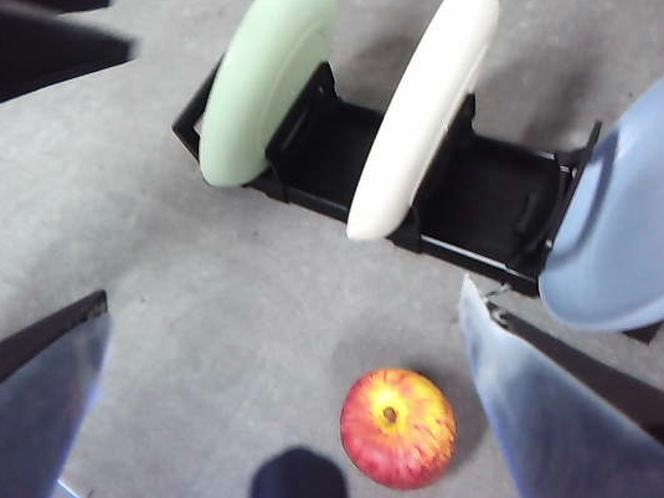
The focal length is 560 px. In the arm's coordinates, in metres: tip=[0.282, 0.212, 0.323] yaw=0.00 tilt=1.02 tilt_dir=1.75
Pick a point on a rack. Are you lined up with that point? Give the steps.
Rack: pixel (490, 195)
Where the gripper would land if lowered straight down: (405, 486)
Gap right in the picture: about 0.091 m
Gap up in the picture: about 0.217 m
Picture right, in the arm's axes = (cos(yaw), sin(yaw)) = (cos(0.00), sin(0.00)) = (1.000, 0.000)
Picture up, in the arm's axes = (-sin(yaw), cos(yaw)) = (0.000, 1.000)
Move = gap right * picture right + gap up * picture up = 0.091 * (1.000, 0.000) + 0.217 * (0.000, 1.000) = (0.091, 0.217) m
Target = tip + move = (0.282, 0.212) + (0.091, 0.217) = (0.373, 0.429) m
Distance to move = sqrt(0.091^2 + 0.217^2) = 0.235 m
Lined up (within 0.02 m)? 0.235 >= 0.02, so no
